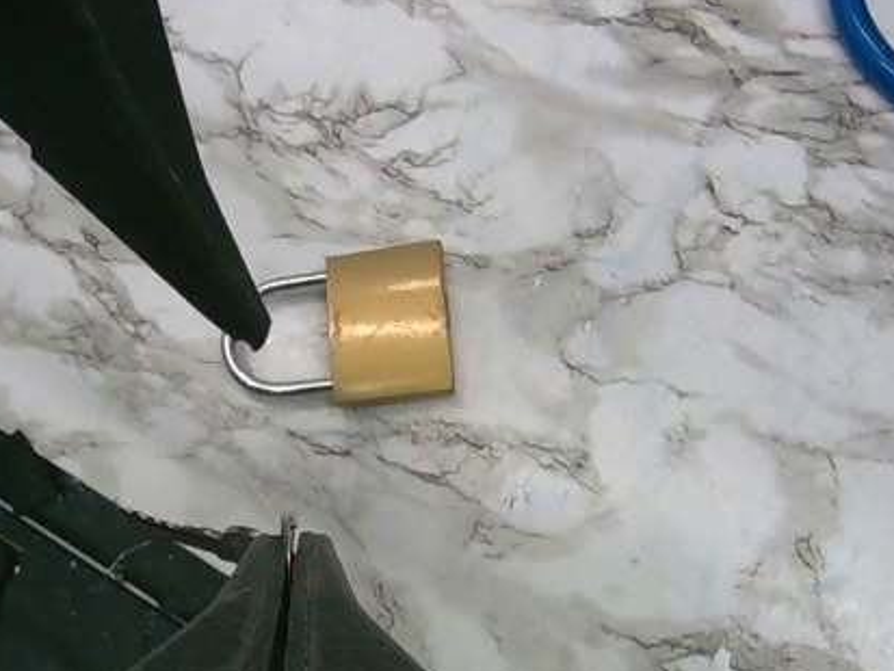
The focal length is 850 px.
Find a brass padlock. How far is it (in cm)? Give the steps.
Location: (384, 295)
Edge pixels: (327, 261), (346, 405)
Apparent size = √((346 − 327)² + (405 − 261)²) = 145 px
True size ≈ 6.4 cm
Distance from the camera = focal length × true size / apparent size = 850 × 6.4 / 145 = 37.5 cm
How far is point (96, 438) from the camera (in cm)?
39.1
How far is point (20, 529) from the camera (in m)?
0.394
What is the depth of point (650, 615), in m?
0.323
